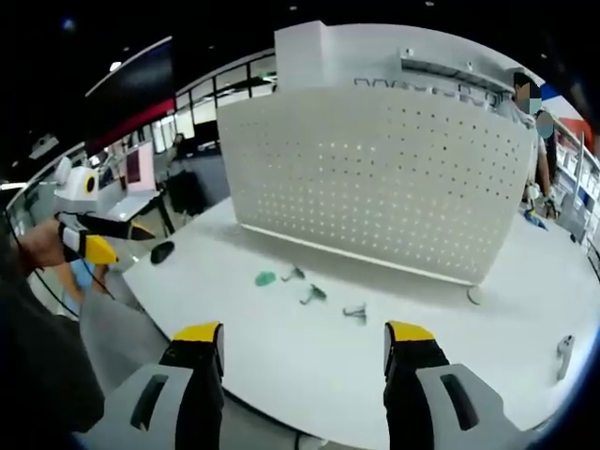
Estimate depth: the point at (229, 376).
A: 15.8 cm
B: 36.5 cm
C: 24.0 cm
C
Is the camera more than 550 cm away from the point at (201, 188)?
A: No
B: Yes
A
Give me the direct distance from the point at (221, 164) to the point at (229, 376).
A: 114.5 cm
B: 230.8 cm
B
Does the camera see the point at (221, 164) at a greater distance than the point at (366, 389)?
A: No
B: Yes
B
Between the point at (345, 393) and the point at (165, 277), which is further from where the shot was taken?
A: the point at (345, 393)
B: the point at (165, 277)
B
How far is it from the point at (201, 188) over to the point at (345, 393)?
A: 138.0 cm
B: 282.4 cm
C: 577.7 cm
B
